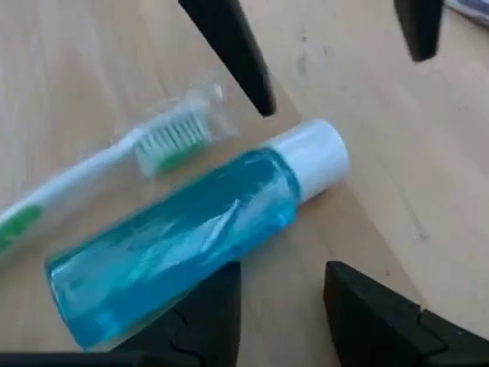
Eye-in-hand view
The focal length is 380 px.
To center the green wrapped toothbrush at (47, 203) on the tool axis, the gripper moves 78 mm to the left and 14 mm up.
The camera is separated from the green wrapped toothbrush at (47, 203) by 126 mm.
